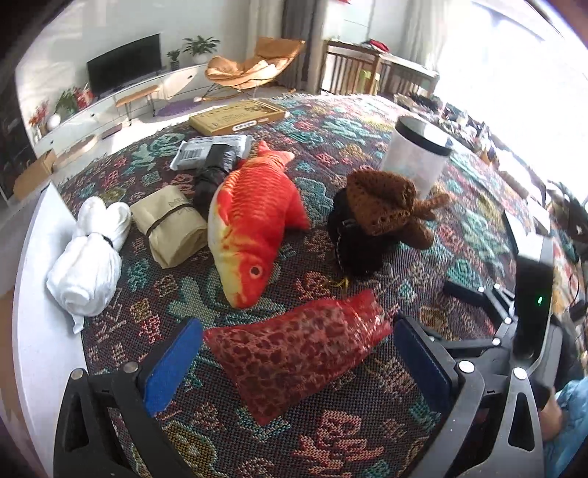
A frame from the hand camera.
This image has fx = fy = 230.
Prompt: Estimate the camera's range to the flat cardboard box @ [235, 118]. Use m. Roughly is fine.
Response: It's roughly 0.40 metres from the lens.

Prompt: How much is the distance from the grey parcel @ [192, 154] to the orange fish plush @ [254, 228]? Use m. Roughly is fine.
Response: Around 0.21 metres, point to point.

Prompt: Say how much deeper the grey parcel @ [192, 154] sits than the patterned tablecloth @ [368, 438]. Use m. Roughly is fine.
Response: by 0.16 metres

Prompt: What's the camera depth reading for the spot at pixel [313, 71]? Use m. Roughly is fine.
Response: The spot at pixel [313, 71] sits about 1.95 metres away.

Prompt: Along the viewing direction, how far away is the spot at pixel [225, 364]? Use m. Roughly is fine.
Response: Roughly 0.12 metres.

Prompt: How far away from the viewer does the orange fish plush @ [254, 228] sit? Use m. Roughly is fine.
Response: I'd estimate 0.20 metres.

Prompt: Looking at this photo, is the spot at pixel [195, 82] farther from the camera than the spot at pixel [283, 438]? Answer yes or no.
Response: yes

